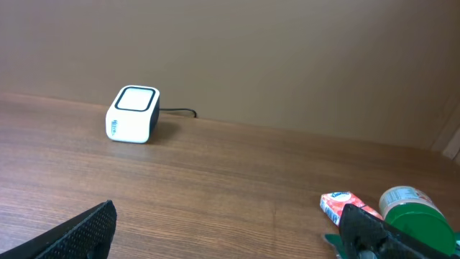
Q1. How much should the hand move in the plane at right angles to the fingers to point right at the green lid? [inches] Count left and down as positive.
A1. [-9.2, 6.0]

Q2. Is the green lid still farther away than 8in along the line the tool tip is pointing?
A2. no

